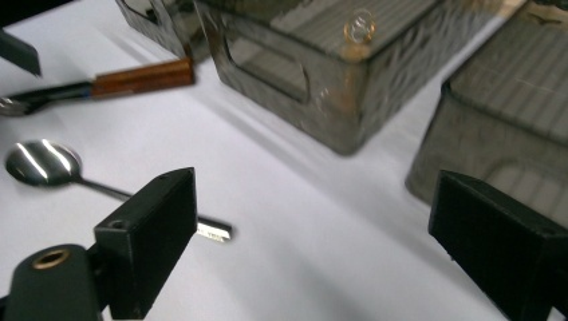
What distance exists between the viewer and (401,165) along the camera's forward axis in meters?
0.19

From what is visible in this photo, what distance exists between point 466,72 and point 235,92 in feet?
0.58

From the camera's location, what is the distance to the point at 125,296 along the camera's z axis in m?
0.06

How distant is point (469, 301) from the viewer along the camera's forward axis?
142 millimetres

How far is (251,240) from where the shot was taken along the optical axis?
173 millimetres

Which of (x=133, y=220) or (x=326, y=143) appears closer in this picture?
(x=133, y=220)

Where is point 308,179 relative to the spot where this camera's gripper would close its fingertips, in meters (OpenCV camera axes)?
(0.008, 0.006, 0.081)

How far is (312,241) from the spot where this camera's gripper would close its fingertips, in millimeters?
69

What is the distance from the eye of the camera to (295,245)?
168 mm

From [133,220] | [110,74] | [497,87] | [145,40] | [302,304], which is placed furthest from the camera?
[145,40]

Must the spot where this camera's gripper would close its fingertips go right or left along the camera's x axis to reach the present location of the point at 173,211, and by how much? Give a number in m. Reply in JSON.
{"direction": "left", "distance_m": 0.038}

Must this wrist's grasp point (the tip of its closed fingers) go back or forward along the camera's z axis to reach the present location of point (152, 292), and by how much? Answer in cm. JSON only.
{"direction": "back", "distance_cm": 4.5}

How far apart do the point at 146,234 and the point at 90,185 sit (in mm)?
183

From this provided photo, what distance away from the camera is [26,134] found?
0.26 metres

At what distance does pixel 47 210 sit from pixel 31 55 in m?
0.13

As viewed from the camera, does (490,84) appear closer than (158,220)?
No

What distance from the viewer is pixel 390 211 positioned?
0.17 meters

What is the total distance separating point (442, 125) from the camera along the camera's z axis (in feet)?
0.43

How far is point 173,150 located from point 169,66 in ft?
0.32

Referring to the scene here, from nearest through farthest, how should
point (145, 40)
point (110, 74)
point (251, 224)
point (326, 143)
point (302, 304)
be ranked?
point (302, 304) < point (251, 224) < point (326, 143) < point (110, 74) < point (145, 40)

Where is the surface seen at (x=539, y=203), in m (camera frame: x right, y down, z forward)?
(0.108, 0.019, 0.122)

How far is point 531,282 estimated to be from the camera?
0.06 metres

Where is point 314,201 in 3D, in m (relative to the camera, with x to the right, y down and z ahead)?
(0.019, 0.026, 0.183)

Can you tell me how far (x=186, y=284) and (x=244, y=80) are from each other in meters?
0.15

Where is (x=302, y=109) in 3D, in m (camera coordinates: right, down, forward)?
(0.012, -0.035, 0.197)

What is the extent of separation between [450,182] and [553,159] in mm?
55

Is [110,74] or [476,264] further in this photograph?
[110,74]
